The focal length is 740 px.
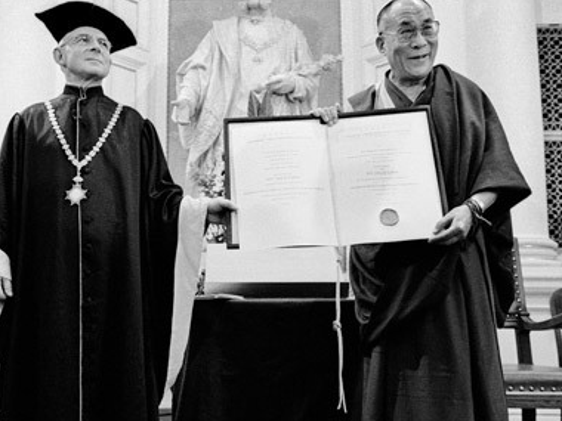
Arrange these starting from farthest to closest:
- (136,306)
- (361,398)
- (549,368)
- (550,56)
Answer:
1. (550,56)
2. (549,368)
3. (361,398)
4. (136,306)

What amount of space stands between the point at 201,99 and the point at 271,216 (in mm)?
3564

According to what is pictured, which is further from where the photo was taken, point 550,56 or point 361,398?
point 550,56

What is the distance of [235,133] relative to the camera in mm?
2626

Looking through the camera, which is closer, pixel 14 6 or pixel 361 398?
pixel 361 398

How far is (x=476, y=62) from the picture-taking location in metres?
6.27

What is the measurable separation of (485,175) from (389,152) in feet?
1.19

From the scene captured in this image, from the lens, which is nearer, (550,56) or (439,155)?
(439,155)

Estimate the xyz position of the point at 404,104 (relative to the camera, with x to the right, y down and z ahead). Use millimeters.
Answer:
(440, -383, 2803)

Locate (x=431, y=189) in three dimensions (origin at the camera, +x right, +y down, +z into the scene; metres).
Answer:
(0.48, -0.06, 2.51)

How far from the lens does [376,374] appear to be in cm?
263

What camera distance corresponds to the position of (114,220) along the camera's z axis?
2.54 meters

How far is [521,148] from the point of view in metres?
6.05

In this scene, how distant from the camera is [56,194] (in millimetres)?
2513

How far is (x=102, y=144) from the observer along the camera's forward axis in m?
2.60

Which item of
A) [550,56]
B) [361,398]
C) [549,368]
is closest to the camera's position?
[361,398]

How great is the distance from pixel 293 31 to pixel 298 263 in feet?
10.4

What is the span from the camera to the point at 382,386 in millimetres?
2626

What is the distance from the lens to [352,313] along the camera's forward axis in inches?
124

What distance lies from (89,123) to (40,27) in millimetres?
3902

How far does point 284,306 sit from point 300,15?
4721mm

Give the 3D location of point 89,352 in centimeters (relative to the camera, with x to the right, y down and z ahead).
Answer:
(-64, 48, 242)

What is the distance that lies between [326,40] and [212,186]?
2556 millimetres
